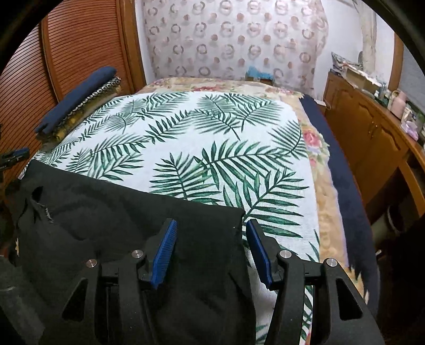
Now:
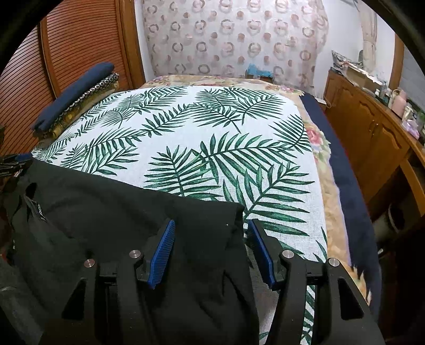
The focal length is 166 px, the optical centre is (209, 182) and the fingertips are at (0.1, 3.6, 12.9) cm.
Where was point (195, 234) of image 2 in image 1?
[199, 235]
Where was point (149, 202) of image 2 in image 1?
[153, 205]
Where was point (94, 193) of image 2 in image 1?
[101, 197]
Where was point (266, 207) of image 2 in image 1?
[263, 211]
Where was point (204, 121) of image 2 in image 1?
[205, 128]
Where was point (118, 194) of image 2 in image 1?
[124, 198]
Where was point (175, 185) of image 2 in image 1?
[179, 190]
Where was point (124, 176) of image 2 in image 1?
[130, 182]
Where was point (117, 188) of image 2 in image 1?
[123, 192]
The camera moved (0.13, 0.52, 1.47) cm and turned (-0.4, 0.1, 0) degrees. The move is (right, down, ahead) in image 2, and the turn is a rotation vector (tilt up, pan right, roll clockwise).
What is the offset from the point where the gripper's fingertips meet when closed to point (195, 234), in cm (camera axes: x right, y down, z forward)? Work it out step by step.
Match in image 1: (199, 235)
Lens distortion: small
With the camera's turn undone = (199, 235) rotated by (0.4, -0.1, 0) degrees = (199, 234)
Parallax in x = 199 − 195 = 4 px, too small to triangulate
Depth ≈ 12.1 cm
Right of the camera = (x − centre x) × depth / focal length = (195 − 209) × 12.1 / 166 = -1.0 cm
Down from the camera = (y − centre y) × depth / focal length = (234 − 182) × 12.1 / 166 = 3.8 cm
From the fingertips = (right, down, depth) − fingertips = (-1.0, 3.8, 12.1) − (0.1, 3.6, 12.9) = (-1.1, 0.2, -0.8) cm
If I closed now, would that point be between the fingertips? yes
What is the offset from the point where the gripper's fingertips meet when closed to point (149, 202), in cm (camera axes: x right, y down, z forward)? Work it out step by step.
Match in image 1: (153, 205)
Lens distortion: small
With the camera's turn undone = (153, 205) rotated by (0.4, -0.1, 0) degrees = (153, 204)
Parallax in x = 153 − 149 = 4 px, too small to triangulate
Depth ≈ 14.2 cm
Right of the camera ≈ -5.4 cm
Down from the camera ≈ 1.8 cm
From the fingertips = (right, down, depth) − fingertips = (-5.4, 1.8, 14.2) − (0.1, 3.6, 12.9) = (-5.5, -1.8, 1.3) cm
If I closed now, would that point be between the fingertips? no
